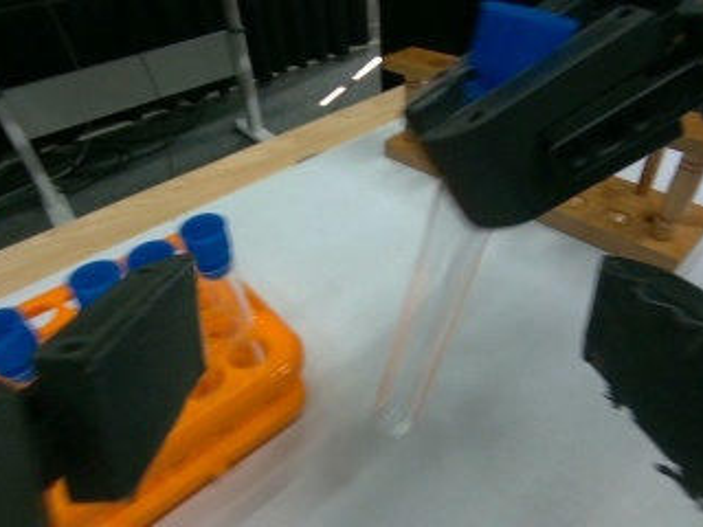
In this image, is the spot at pixel <341, 53> over 150 cm away from the camera? Answer yes or no.
yes

Where along the depth axis is the white mat at <499, 440>, counting from the camera, in cm? Reply in plain English.
Approximately 21.9 cm.

Okay, how far behind the spot at pixel <157, 380> does the spot at pixel <71, 97> sit, in cm? Reply in plain English.
Looks like 136.4 cm.

